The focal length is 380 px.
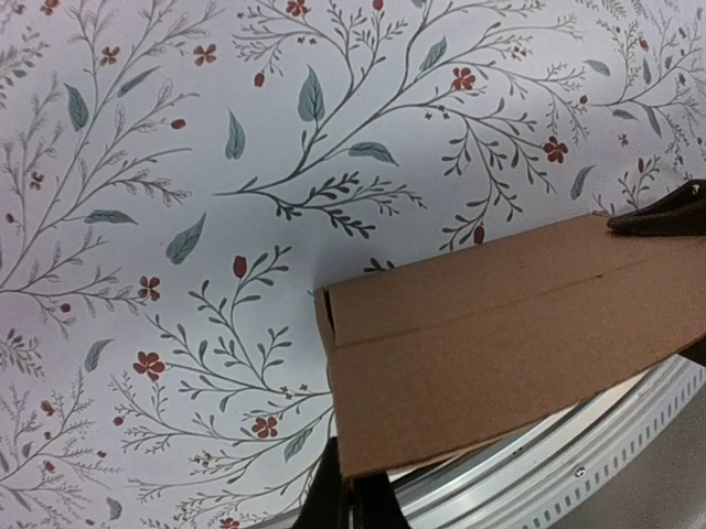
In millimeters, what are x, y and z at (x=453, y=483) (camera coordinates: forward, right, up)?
(224, 73, -157)

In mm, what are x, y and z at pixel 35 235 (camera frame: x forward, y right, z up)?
(174, -191, 14)

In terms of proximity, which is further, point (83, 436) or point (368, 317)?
point (83, 436)

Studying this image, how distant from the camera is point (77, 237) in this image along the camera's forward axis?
179 millimetres

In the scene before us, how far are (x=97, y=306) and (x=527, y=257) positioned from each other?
0.756 ft

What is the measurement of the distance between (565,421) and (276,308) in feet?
0.732

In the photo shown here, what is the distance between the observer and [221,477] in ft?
0.669

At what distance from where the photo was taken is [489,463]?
226 mm

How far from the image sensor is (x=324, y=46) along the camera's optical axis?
0.184 m

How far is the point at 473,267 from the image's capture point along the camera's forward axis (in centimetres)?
16.2

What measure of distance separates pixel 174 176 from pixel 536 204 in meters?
0.209

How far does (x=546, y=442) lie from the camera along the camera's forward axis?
23.0 centimetres

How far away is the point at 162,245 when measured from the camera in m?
0.186

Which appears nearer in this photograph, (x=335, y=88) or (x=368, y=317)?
(x=368, y=317)

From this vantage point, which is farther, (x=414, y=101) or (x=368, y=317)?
(x=414, y=101)

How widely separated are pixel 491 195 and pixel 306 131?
11.0 centimetres

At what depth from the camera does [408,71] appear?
0.625ft
